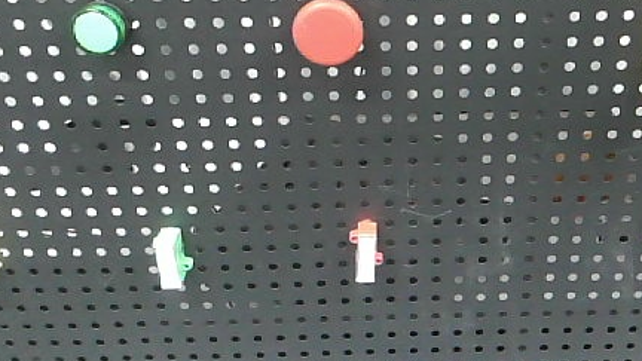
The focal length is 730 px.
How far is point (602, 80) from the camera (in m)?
0.444
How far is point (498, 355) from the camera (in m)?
0.537
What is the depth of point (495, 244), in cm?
49.4
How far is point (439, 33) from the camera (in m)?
0.427
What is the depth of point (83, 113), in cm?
44.2
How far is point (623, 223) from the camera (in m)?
0.490
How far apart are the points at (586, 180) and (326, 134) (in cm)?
17.0
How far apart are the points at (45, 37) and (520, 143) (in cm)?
28.8
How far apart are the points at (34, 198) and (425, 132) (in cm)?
25.2
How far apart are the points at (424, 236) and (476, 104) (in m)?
0.102
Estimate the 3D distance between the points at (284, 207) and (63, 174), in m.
0.139
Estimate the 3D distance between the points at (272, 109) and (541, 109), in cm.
16.4
